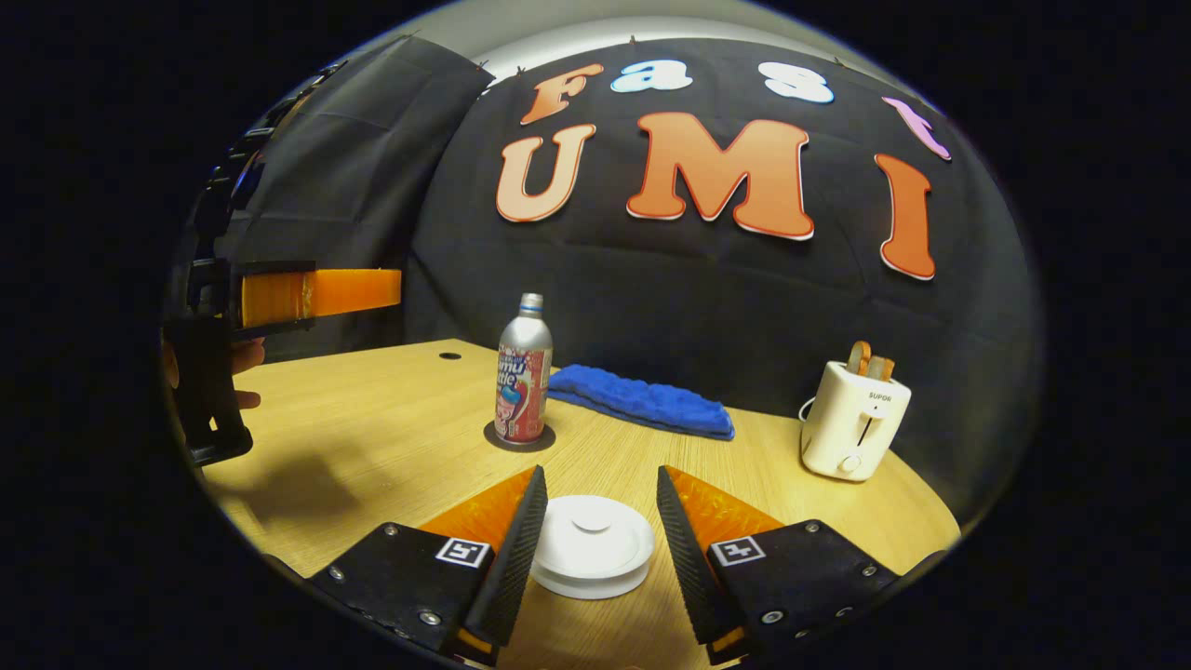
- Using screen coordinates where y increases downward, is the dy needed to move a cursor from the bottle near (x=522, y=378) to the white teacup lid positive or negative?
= positive
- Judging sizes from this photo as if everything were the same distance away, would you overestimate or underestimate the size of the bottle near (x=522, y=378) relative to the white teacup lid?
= underestimate
